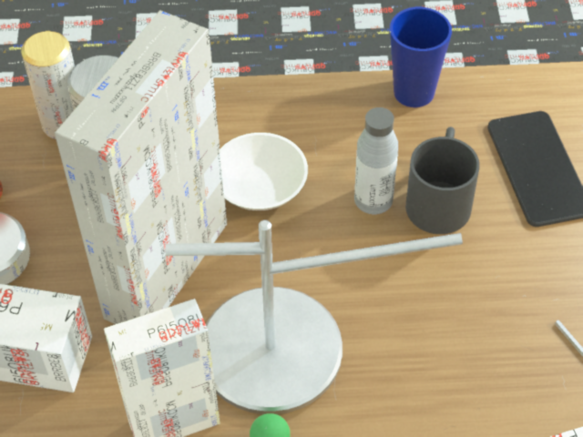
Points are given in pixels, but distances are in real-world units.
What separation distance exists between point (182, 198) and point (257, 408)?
0.222 m

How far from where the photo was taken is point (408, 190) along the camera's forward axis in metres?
1.316

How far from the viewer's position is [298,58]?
252.4 centimetres

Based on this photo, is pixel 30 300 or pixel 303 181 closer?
pixel 30 300

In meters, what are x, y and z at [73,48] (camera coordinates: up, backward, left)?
(0.362, -2.548, 0.464)

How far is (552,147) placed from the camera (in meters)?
1.391

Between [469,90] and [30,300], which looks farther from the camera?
[469,90]

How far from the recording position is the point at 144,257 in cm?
116.6

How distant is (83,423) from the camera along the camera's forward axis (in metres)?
1.197

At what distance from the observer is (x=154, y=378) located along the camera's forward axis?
1078mm

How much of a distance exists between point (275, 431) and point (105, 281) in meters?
0.227

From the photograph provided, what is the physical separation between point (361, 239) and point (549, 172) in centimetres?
23.5

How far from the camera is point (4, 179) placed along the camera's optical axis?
138.1 cm

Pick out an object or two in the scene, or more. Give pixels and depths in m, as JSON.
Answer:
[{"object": "bottle", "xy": [376, 162], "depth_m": 1.272}, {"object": "can", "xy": [49, 77], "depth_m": 1.324}]

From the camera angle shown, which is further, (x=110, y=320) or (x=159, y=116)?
(x=110, y=320)

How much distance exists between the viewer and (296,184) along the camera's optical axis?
4.442 ft

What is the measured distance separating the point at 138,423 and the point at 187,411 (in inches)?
1.93

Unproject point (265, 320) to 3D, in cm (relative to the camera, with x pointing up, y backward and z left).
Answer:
(-10.2, -118.6, 2.6)
